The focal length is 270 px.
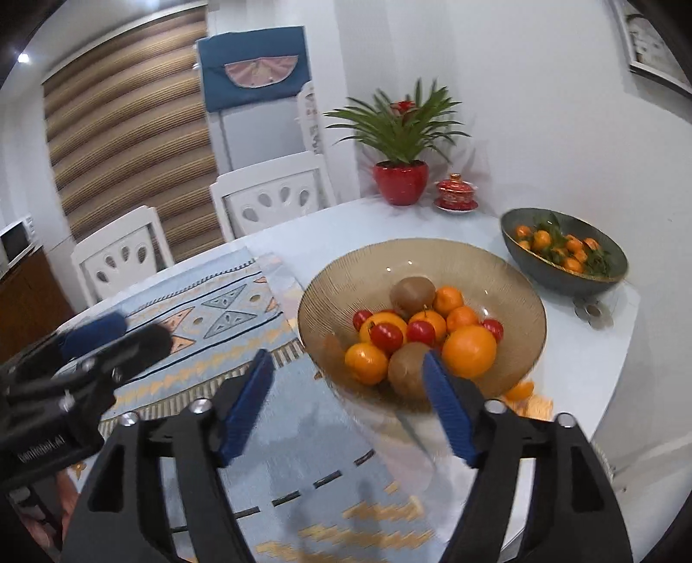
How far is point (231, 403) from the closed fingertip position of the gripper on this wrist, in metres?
0.07

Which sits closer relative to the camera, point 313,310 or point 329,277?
point 313,310

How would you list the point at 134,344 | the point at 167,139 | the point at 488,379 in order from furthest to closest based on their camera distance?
1. the point at 167,139
2. the point at 488,379
3. the point at 134,344

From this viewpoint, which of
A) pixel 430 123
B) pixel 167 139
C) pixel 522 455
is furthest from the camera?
pixel 167 139

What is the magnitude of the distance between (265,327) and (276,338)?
0.03 meters

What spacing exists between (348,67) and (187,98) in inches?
54.15

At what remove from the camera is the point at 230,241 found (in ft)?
2.36

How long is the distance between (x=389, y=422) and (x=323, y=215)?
1.970ft

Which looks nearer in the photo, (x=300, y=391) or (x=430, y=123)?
(x=300, y=391)

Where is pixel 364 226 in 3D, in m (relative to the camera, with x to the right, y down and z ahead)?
(0.041, -0.139, 0.615)

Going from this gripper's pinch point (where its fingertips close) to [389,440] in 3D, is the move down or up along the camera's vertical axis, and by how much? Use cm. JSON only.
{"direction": "down", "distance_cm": 9.9}

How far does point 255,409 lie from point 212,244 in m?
1.97

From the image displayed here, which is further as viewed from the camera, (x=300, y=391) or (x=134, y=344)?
(x=300, y=391)

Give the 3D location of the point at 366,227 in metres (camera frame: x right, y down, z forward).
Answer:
(0.046, -0.136, 0.608)

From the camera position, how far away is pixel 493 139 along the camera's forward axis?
50.1 cm

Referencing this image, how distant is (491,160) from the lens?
1.754 feet

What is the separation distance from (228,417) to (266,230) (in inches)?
26.26

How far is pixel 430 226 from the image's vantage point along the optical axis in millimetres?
577

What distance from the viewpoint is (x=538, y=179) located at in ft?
1.46

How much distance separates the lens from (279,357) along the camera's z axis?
0.987ft

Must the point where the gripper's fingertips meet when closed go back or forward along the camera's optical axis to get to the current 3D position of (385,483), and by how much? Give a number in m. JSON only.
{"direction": "forward", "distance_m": 0.041}

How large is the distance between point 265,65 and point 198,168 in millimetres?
932

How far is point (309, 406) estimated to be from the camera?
0.24m

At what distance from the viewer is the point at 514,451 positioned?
5.2cm

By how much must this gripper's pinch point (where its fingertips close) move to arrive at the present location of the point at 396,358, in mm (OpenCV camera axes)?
(44, 28, 101)

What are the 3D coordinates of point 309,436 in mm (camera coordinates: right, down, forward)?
(-34, 137, 216)

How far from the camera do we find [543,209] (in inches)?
17.12
